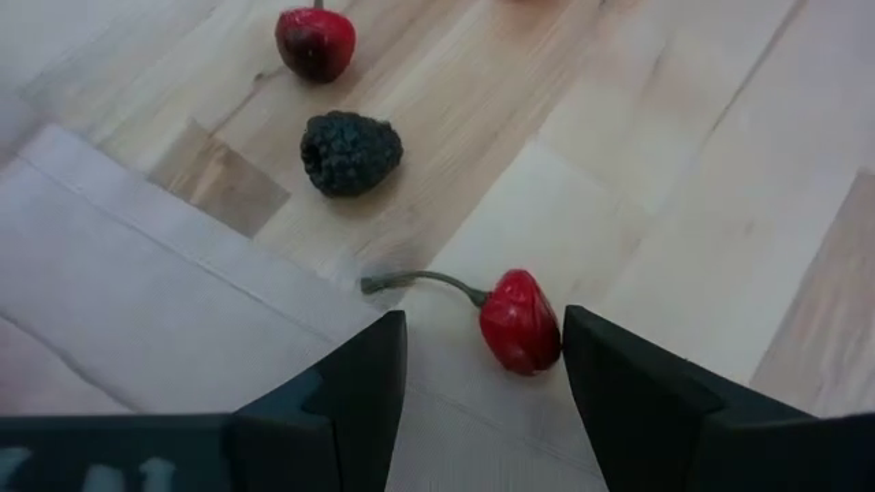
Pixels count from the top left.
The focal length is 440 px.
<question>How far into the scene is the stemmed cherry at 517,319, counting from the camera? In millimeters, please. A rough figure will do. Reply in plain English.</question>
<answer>About 104mm.</answer>
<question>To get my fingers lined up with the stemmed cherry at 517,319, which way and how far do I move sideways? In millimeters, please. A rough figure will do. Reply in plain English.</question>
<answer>8mm right to line up with the stemmed cherry at 517,319.</answer>
